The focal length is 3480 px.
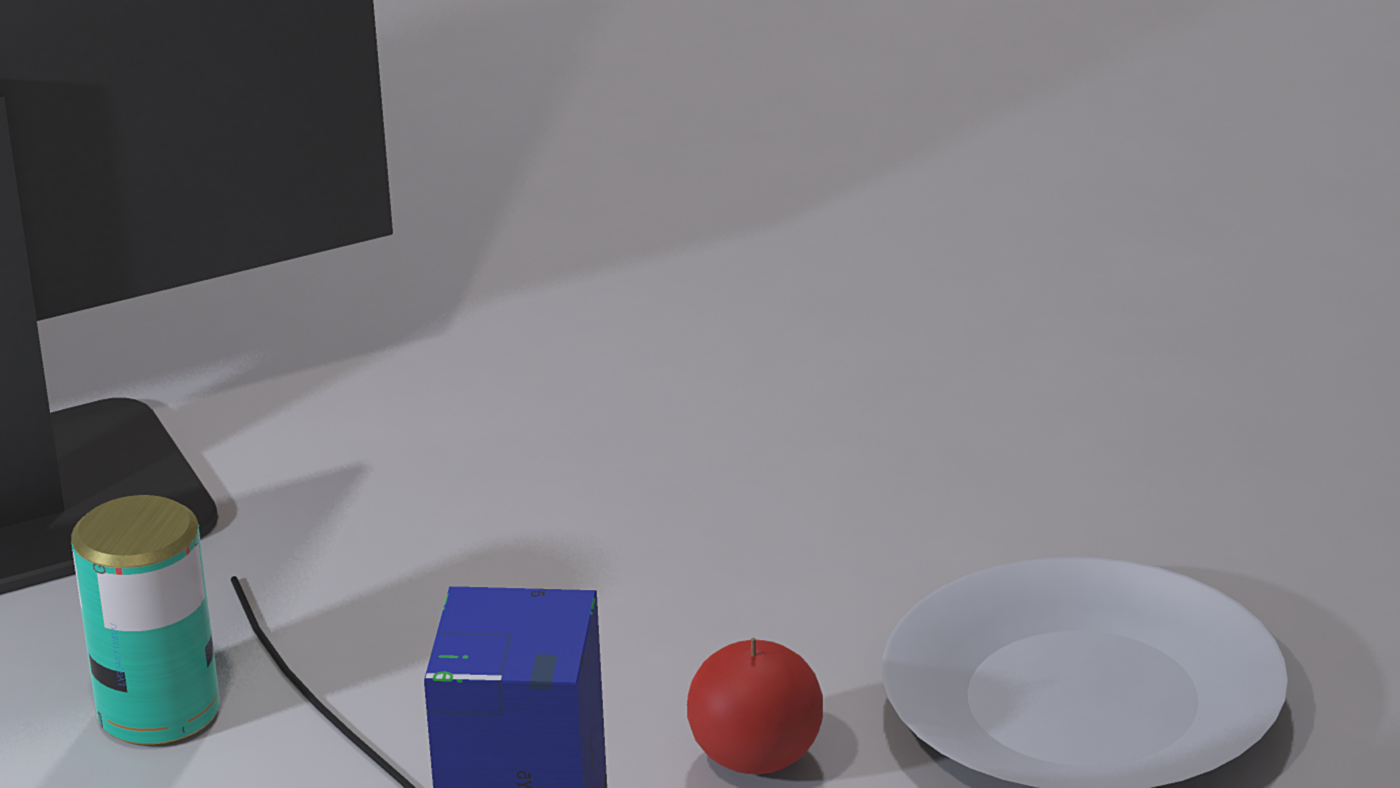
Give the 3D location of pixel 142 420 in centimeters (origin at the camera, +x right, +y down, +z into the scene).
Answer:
(-34.1, 1.6, 212.9)

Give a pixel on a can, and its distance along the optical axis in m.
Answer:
(146, 619), 1.813 m

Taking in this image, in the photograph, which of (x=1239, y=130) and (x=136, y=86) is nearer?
(x=136, y=86)

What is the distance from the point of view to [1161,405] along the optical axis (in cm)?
212.9

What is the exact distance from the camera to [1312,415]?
6.934ft

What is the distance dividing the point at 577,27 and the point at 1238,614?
2.991ft

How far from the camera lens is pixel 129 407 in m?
2.143

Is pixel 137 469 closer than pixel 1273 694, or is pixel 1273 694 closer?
pixel 1273 694

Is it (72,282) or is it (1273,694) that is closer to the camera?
(1273,694)

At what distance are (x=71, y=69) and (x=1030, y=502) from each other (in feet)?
1.984

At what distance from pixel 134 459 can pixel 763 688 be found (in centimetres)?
49.4

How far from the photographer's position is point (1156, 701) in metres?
1.860

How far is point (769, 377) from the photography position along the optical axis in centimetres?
217.1

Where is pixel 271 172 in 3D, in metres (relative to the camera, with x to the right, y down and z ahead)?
(-0.250, -0.129, 2.030)

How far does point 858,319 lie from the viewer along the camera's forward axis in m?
2.230

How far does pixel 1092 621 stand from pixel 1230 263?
17.13 inches

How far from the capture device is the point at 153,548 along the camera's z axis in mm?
1801

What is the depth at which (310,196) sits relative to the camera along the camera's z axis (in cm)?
204.9
